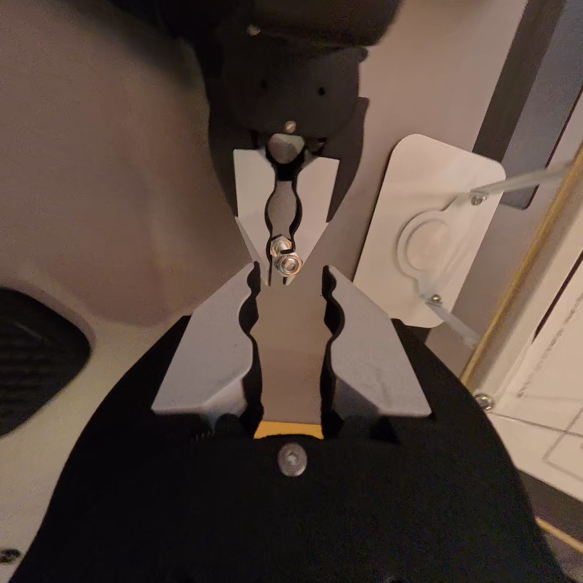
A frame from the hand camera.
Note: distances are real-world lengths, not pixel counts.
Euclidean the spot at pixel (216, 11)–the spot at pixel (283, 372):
35 cm
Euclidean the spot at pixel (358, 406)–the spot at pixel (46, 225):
32 cm
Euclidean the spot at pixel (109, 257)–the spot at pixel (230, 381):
26 cm
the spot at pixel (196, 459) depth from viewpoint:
5 cm
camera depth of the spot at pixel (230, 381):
7 cm
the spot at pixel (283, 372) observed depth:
35 cm
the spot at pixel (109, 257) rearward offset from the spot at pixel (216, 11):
10 cm
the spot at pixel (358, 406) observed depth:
7 cm
